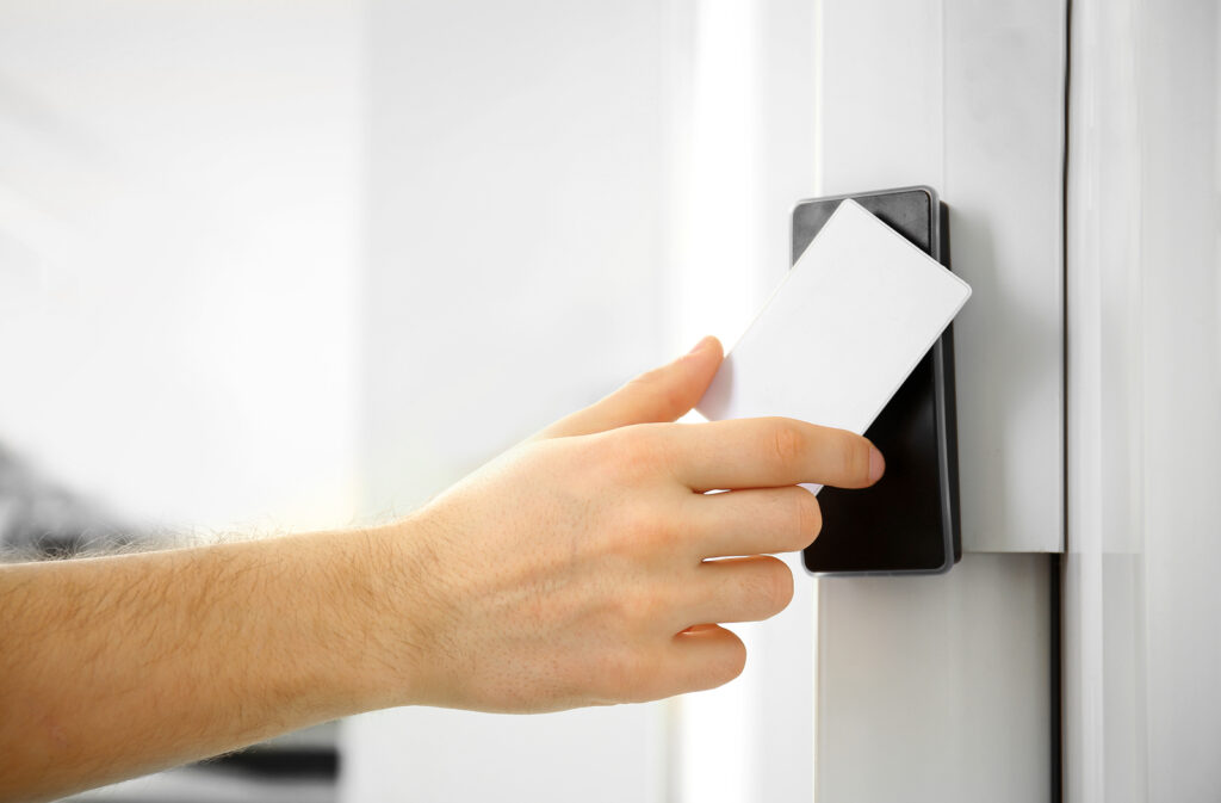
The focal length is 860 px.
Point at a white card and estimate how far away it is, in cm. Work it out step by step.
Pixel: (837, 329)
Opposite edges: (713, 419), (928, 255)
Size in the image = sqrt((928 - 713)**2 + (419 - 255)**2) = 270 px
Actual size ~ 9.4 cm
Distance from the camera = focal length * actual size / size in the image = 860 * 9.4 / 270 = 29.9 cm
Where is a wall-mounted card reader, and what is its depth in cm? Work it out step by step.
Pixel: (899, 430)
Opposite edges: (896, 191), (899, 572)
Size in the image = sqrt((899 - 896)**2 + (572 - 191)**2) = 381 px
Actual size ~ 13.1 cm
Distance from the camera = focal length * actual size / size in the image = 860 * 13.1 / 381 = 29.6 cm
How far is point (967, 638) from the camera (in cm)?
30.3
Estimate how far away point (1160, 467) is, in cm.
24.8
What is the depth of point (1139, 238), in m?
0.253
